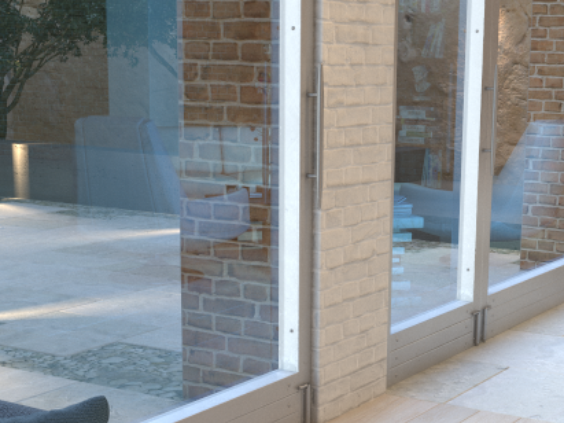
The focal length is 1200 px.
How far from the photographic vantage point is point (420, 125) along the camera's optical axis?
518 centimetres

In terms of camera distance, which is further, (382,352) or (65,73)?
(382,352)

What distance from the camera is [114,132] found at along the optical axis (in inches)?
140

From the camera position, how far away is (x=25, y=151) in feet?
10.7

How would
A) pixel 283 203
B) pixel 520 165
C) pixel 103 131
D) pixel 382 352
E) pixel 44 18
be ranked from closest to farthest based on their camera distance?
1. pixel 44 18
2. pixel 103 131
3. pixel 283 203
4. pixel 382 352
5. pixel 520 165

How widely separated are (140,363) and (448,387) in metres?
1.72

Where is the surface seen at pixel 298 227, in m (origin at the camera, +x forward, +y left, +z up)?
(4.31, -0.06, -0.06)

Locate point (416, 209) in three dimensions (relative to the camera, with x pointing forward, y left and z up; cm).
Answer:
(521, -59, 1)

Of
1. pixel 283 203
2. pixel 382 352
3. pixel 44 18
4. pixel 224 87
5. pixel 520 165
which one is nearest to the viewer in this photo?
pixel 44 18

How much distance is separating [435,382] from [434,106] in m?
1.21

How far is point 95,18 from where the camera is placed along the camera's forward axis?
3.46 m

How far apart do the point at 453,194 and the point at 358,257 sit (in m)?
1.06

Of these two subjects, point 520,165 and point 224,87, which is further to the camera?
point 520,165

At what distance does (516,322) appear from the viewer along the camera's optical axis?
6.15 meters

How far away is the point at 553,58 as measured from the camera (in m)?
6.43

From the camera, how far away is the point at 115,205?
3.58 metres

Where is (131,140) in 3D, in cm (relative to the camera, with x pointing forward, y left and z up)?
(361, 44, 20)

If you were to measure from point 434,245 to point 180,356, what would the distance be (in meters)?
1.85

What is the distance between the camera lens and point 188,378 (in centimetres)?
393

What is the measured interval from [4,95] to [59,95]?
0.20 m

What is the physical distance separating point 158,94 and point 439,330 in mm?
2175

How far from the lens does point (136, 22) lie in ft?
11.8

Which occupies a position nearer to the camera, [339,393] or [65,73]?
[65,73]
